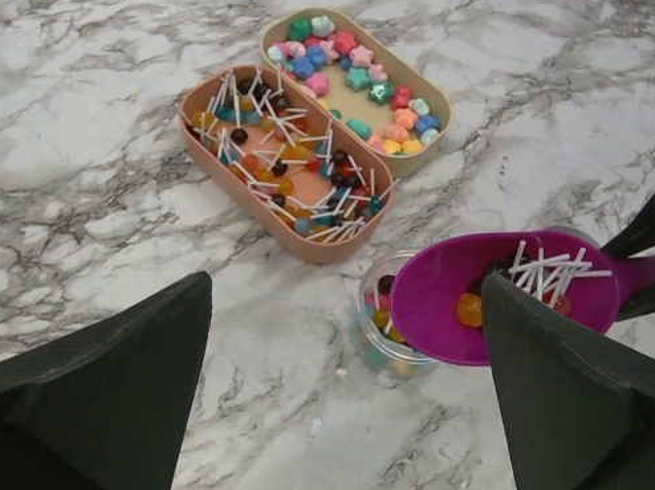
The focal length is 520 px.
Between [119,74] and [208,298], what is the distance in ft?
1.348

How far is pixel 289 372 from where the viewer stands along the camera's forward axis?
390 mm

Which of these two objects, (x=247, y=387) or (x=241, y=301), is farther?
(x=241, y=301)

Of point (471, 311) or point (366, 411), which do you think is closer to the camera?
point (471, 311)

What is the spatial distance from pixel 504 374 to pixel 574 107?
0.508 meters

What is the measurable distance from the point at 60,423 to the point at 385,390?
33.1 centimetres

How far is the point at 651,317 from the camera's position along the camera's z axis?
44.1 centimetres

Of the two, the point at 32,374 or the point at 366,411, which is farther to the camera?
the point at 366,411

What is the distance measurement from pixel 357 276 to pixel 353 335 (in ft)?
0.164

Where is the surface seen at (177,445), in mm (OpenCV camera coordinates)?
(-35, 47, 128)

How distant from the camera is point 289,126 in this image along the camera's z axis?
464 millimetres

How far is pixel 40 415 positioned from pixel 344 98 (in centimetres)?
45.8

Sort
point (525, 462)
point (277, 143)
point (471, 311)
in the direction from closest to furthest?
point (525, 462) → point (471, 311) → point (277, 143)

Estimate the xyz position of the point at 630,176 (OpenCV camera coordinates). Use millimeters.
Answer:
(312, -70, 508)

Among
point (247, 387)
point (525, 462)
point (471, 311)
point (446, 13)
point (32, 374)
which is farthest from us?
point (446, 13)

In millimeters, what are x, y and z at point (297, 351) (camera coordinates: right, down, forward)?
(-22, 80, 397)

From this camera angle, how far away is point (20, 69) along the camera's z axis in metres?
0.480

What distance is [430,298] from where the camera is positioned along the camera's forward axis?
0.227m

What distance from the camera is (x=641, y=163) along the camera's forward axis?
0.518m

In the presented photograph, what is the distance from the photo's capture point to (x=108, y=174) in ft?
1.457

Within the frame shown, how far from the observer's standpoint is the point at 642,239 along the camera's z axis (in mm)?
238

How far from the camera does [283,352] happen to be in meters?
0.396
